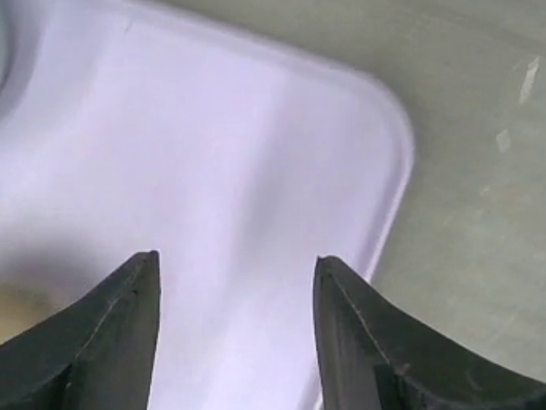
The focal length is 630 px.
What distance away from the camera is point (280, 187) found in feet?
0.90

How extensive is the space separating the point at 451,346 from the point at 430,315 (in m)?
0.19

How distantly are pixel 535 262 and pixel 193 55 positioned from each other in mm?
171

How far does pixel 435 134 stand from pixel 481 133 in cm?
1.9

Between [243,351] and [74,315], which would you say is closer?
[74,315]

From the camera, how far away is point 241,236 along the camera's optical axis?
0.28 meters

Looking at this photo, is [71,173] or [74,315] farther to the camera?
[71,173]

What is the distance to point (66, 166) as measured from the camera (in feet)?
0.93

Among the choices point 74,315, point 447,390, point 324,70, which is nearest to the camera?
point 447,390

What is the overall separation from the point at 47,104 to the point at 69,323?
8.08 inches

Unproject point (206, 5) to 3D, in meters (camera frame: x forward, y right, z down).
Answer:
(0.271, -0.029, -0.087)

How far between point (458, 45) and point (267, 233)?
113 mm

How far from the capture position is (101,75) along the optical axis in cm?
27.7

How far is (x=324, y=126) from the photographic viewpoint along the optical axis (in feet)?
0.89

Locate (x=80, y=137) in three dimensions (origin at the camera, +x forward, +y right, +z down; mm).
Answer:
(281, -88, -31)

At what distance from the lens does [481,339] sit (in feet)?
0.90

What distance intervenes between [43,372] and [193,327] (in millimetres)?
210

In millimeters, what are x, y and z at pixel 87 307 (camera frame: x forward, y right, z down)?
(107, -32, 18)

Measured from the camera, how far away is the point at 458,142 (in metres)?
0.27

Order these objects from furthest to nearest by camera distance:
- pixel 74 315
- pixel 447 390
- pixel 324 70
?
pixel 324 70, pixel 74 315, pixel 447 390

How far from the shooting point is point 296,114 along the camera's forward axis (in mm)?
270

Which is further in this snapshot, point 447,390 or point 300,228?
point 300,228

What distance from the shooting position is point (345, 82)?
0.872 feet
